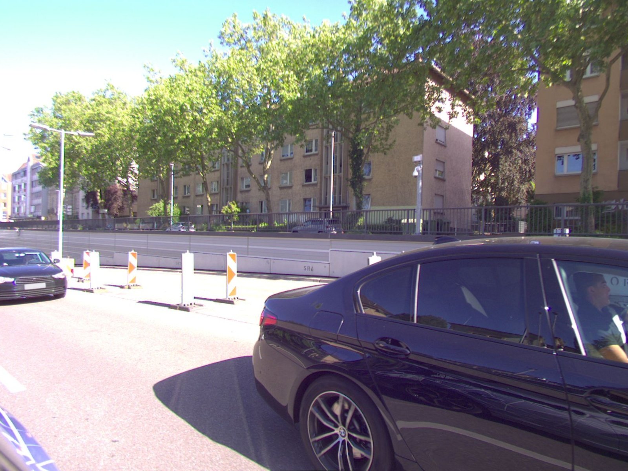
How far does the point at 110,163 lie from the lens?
48.1 metres

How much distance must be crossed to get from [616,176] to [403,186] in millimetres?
13428

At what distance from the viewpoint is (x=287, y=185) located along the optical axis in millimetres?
39748

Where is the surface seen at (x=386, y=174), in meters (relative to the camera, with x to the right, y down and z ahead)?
(5.89, -4.81, 31.70)

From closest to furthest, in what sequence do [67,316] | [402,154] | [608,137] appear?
[67,316]
[608,137]
[402,154]

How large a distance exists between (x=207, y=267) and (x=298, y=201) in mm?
16034

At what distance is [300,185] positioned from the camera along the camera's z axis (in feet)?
126

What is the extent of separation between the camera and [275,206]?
134ft

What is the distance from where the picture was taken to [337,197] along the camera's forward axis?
34870 mm

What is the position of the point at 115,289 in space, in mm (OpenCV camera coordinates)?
(-6606, 1760, 13224)

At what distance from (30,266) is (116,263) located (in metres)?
23.4

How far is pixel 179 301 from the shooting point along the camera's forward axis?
1019 cm

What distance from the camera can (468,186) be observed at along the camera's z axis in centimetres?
3615

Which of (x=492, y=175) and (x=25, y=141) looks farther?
(x=25, y=141)

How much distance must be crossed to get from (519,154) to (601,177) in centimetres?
1882

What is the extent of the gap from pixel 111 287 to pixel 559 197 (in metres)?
24.3

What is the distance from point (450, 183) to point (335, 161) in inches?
425

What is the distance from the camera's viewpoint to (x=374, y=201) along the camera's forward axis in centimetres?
3239

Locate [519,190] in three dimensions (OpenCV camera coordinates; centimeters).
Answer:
(2137, -461, 4019)

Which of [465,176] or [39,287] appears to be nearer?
[39,287]

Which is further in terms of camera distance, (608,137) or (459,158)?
(459,158)

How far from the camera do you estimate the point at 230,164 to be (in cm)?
4588

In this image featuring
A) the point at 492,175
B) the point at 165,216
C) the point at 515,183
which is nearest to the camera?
the point at 515,183
